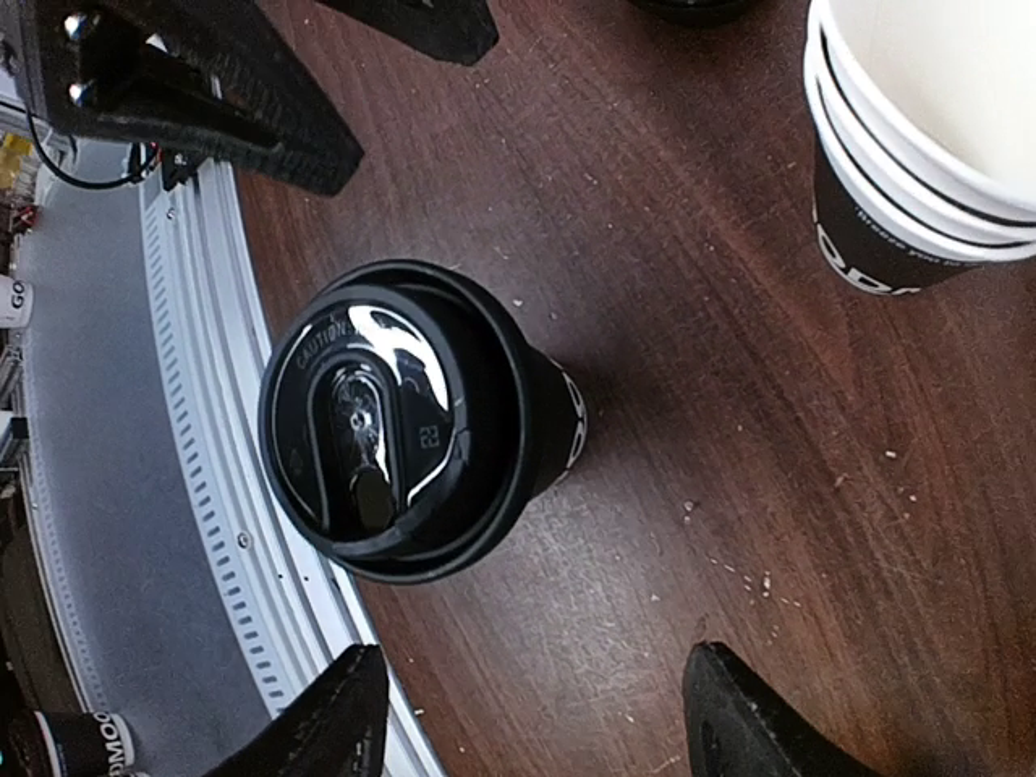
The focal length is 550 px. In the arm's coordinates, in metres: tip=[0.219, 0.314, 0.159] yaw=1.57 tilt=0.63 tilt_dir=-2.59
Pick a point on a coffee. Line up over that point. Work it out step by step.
Coffee: pixel (407, 421)
Spot straight below the gripper: (656, 544)
Error right in the image: about -0.038 m
Error up in the image: about 0.050 m
Image right, in the arm's axes = (cos(yaw), sin(yaw)) = (cos(1.57), sin(1.57)) = (0.001, 1.000)
Image up, in the arm's axes = (-sin(yaw), cos(yaw)) = (-1.000, 0.001)
Move = error right * image right + error up * image up = -0.038 * (0.001, 1.000) + 0.050 * (-1.000, 0.001) = (-0.050, -0.038) m
New position = tip + move = (0.219, 0.314) + (-0.050, -0.038) = (0.169, 0.276) m
Length of the move = sqrt((-0.050)^2 + (-0.038)^2) = 0.063 m
Lined up before moving (within 0.02 m)? 0.063 >= 0.02, so no
